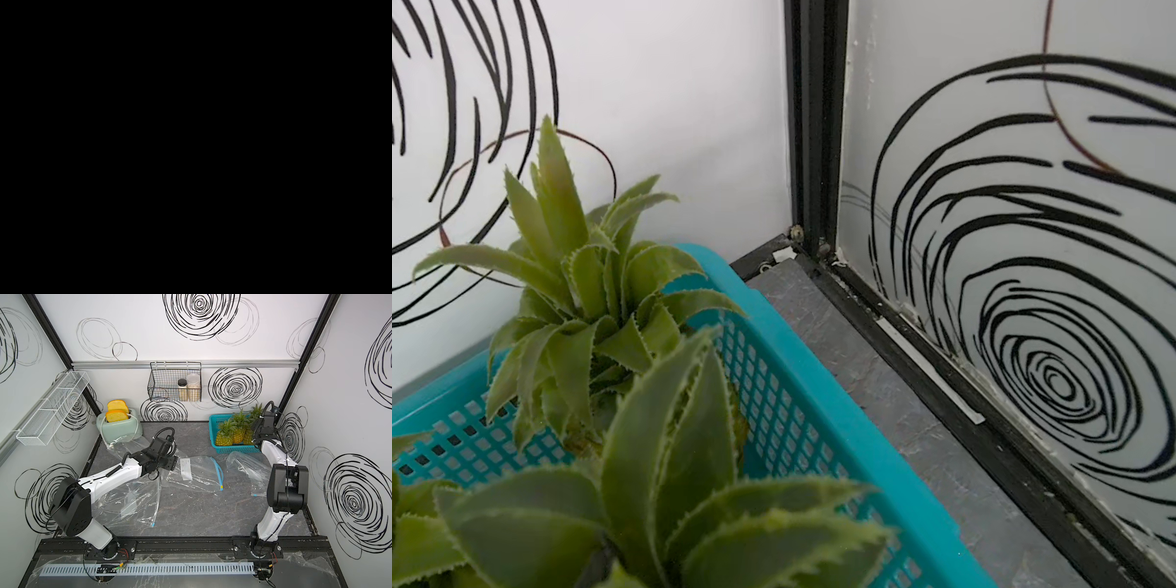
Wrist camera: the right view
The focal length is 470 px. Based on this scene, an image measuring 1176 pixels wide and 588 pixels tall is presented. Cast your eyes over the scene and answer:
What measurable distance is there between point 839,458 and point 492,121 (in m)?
0.253

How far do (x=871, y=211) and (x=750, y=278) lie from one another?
0.112 meters

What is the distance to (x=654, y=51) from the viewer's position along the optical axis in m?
0.281

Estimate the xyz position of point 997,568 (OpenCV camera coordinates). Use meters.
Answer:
(0.109, 0.138, 0.285)

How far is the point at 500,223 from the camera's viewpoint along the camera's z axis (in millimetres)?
284

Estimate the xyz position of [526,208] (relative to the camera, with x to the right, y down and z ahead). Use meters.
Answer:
(-0.098, -0.030, 0.163)

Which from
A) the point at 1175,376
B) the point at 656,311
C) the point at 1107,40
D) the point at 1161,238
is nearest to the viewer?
the point at 656,311

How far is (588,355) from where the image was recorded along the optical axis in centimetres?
15.2

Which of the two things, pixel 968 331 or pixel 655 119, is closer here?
pixel 655 119

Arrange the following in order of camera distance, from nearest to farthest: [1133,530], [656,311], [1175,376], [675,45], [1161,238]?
[656,311]
[1161,238]
[1175,376]
[675,45]
[1133,530]

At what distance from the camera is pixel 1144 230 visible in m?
0.242

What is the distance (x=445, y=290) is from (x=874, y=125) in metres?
0.319

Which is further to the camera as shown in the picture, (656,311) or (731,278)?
(731,278)

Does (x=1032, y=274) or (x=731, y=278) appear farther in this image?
(x=1032, y=274)

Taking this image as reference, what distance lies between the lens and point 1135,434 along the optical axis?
30.0 cm

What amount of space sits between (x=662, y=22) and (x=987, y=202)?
21.3 centimetres

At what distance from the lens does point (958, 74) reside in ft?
0.911

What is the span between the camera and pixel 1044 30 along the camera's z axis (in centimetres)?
23.3

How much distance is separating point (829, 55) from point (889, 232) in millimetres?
134

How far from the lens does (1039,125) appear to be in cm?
25.6

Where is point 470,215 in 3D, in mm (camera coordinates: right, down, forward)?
(-202, -47, 269)

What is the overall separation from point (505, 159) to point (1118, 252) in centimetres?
32.5

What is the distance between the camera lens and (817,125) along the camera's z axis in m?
0.360
